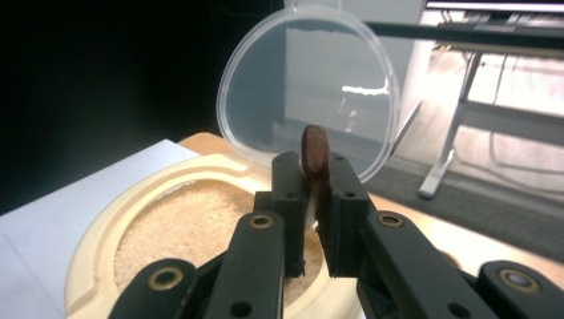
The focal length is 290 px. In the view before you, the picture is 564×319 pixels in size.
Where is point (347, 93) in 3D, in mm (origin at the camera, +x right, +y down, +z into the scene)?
(47, -46, 204)

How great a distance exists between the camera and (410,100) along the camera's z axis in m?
1.922

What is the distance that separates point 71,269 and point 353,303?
0.167 meters

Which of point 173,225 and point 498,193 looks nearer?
point 173,225

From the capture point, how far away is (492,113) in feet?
4.777

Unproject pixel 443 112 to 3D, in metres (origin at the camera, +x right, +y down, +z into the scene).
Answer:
(1.230, -0.355, 2.182)

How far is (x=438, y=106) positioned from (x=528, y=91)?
0.634 meters

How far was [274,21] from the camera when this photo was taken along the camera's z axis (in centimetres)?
23.4

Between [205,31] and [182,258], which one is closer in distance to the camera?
[182,258]

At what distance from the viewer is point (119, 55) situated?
1.078 metres

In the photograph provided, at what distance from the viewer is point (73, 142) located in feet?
3.494

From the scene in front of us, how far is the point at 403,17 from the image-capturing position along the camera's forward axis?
1299mm

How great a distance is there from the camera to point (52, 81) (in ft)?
3.097

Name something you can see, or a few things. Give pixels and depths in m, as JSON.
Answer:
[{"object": "spoon", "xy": [315, 152], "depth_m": 0.088}, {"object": "rice", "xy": [193, 230], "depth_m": 0.230}, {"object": "lid", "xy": [313, 85], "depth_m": 0.222}]

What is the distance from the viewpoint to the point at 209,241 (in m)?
0.226

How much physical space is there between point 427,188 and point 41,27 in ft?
5.599

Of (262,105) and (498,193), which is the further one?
(498,193)

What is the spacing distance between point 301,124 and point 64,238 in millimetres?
375
